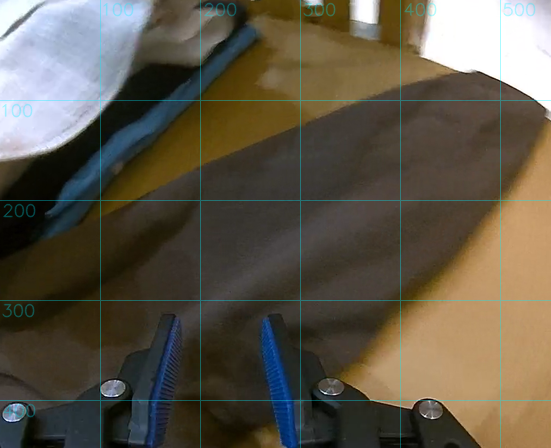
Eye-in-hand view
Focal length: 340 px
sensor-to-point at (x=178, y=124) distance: 8 inches
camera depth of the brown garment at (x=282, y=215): 6 inches
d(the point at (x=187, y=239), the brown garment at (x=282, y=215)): 2 inches
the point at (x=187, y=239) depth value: 6 inches
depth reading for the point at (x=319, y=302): 5 inches
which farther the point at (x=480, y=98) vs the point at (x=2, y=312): the point at (x=480, y=98)
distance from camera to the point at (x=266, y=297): 5 inches
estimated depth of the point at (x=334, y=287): 5 inches
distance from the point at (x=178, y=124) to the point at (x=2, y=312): 6 inches
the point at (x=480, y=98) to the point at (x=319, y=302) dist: 7 inches
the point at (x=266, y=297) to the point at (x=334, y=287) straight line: 1 inch
